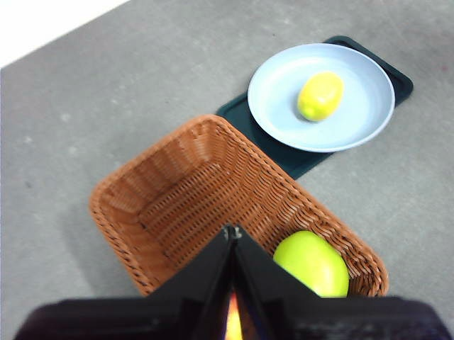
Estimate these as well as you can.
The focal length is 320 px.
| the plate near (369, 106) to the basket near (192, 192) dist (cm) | 27.9 |
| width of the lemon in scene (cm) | 7.0 |
